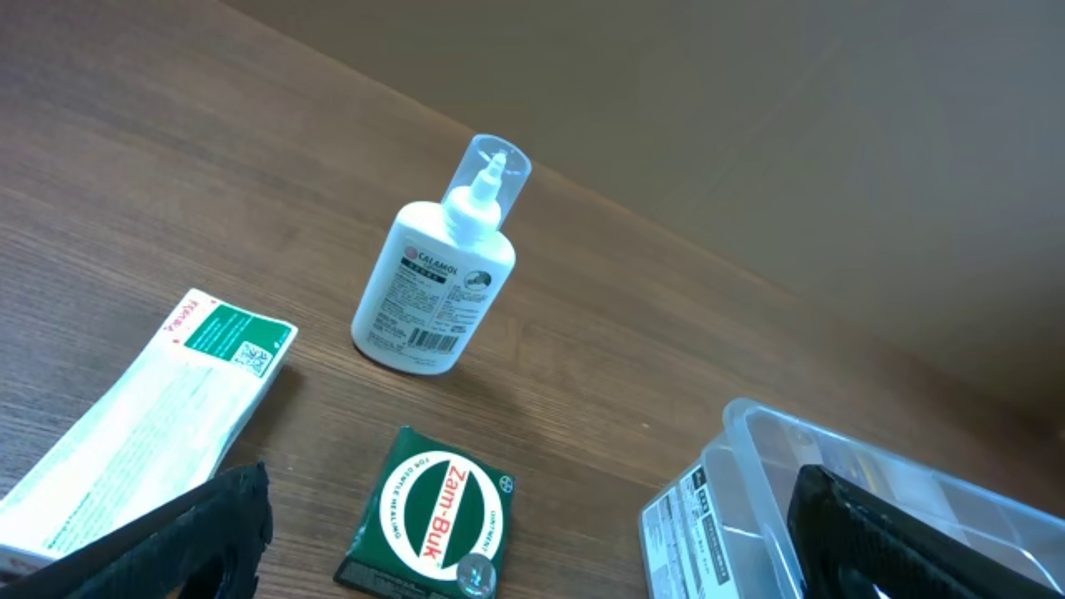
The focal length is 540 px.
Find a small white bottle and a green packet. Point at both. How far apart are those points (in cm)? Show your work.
Small white bottle: pixel (445, 263), depth ≈ 25.9 cm
Green packet: pixel (438, 506), depth ≈ 23.2 cm
Gap in the image plane ≈ 10.6 cm
Depth gap = 25.9 - 23.2 = 2.7 cm
Distance = √(gap in the image plane² + depth gap²) = √(10.6² + 2.7²) = 10.9 cm
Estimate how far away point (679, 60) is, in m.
0.547
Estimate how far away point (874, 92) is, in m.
0.560
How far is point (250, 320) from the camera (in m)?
0.248
